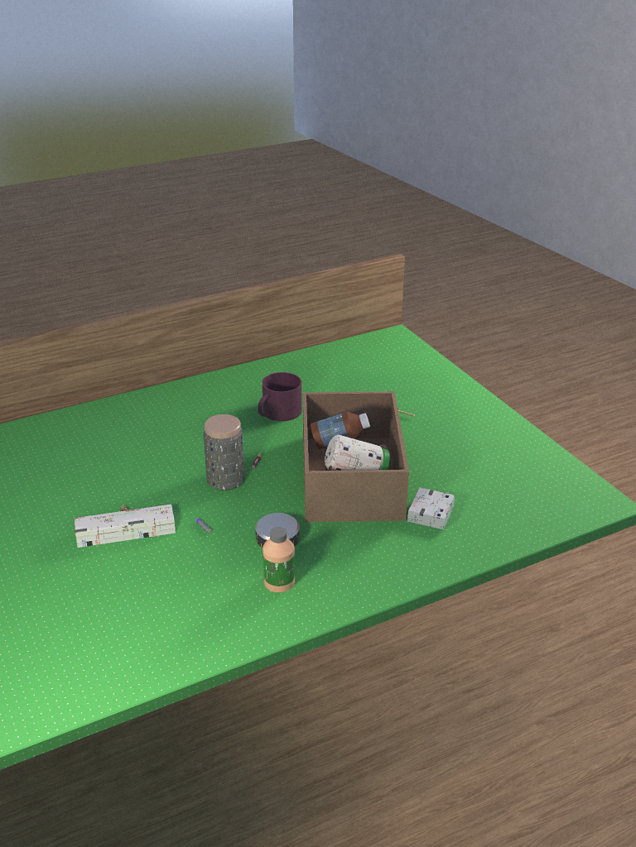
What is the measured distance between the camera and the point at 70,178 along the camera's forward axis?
6065mm

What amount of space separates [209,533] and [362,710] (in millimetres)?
904

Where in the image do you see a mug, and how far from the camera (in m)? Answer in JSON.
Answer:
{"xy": [281, 397], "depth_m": 2.203}

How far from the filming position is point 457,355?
13.653 feet

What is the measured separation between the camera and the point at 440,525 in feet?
6.255

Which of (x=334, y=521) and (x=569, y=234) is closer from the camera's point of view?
(x=334, y=521)

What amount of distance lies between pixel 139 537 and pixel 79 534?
0.371 ft

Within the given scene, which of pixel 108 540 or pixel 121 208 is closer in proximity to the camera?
pixel 108 540

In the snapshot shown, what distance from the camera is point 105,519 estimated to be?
6.143 feet

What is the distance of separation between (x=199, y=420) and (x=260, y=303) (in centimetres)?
37.2

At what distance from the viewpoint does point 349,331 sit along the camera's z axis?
260.4 cm

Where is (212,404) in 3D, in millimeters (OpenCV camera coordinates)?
(-250, -44, 2298)

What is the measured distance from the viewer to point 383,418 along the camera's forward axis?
2.149 m

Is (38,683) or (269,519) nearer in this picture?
(38,683)

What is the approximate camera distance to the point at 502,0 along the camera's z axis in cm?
489.8

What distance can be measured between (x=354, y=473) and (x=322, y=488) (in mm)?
69

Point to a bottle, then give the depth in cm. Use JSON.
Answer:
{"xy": [338, 427], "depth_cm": 198.2}

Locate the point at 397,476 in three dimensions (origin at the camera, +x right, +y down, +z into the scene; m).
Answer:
(0.154, 0.101, 1.873)

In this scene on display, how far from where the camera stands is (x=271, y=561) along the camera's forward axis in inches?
67.79
